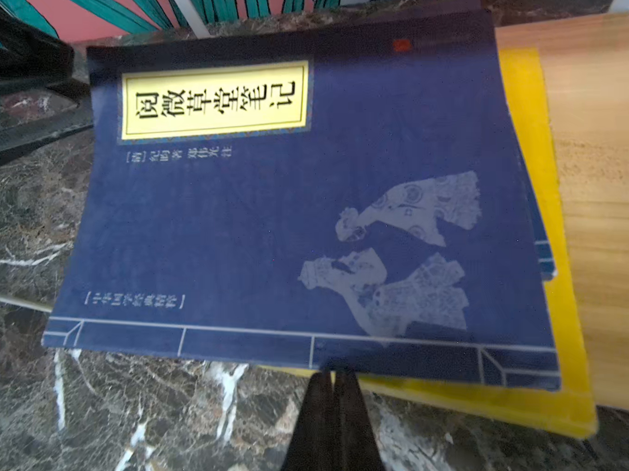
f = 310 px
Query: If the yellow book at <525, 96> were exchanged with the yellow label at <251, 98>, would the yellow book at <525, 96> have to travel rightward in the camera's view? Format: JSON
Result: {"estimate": "no"}
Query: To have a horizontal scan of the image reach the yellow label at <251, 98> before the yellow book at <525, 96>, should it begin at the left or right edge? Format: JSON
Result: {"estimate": "left"}
